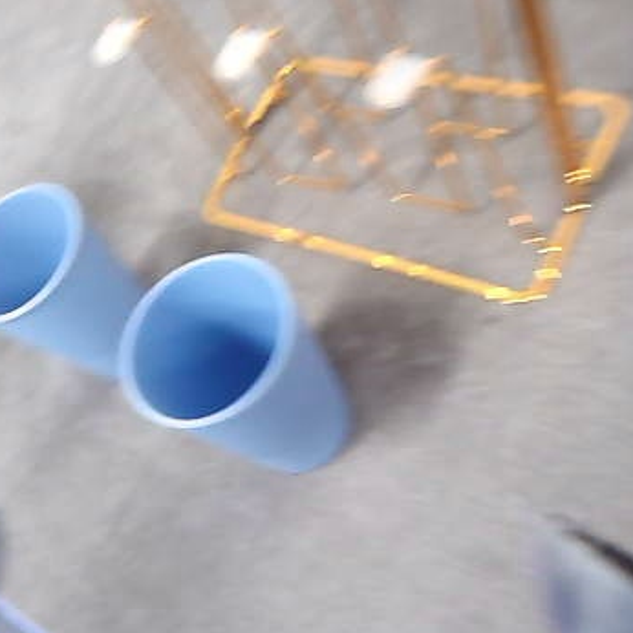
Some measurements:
You're trying to reach the cup at (222, 361). Move left or right? Answer: Left.
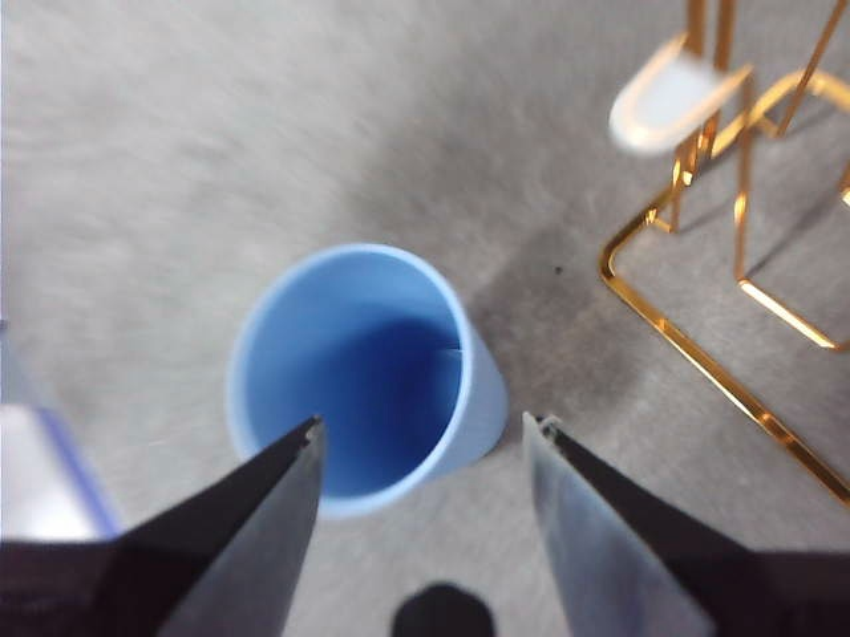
You're trying to reach the cup at (361, 339). Move left or right? Answer: Left.
